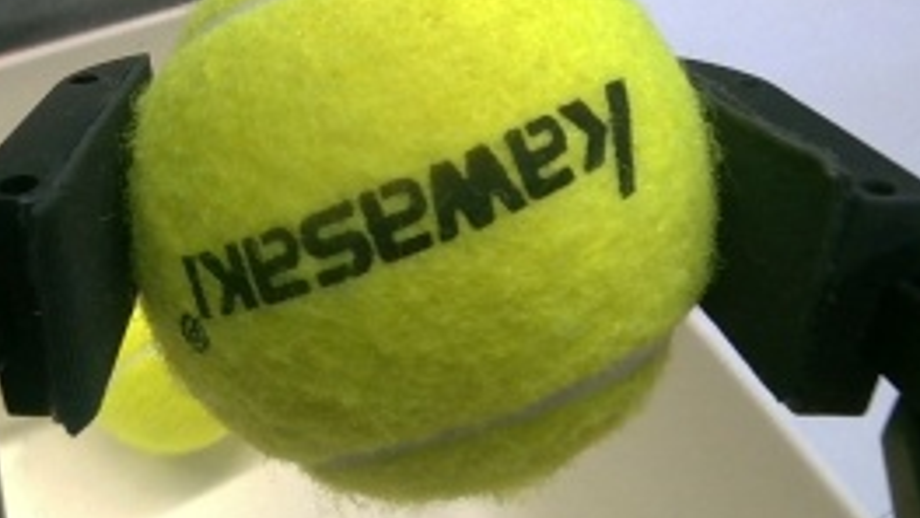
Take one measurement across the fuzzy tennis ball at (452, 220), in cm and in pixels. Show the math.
Actual size ~ 5.1 cm
Opposite edges: (164, 64), (665, 336)
Size in pixels = sqrt((665 - 164)**2 + (336 - 64)**2) = 570 px
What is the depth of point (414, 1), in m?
0.06
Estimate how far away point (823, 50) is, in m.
0.44
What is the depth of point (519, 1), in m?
0.06
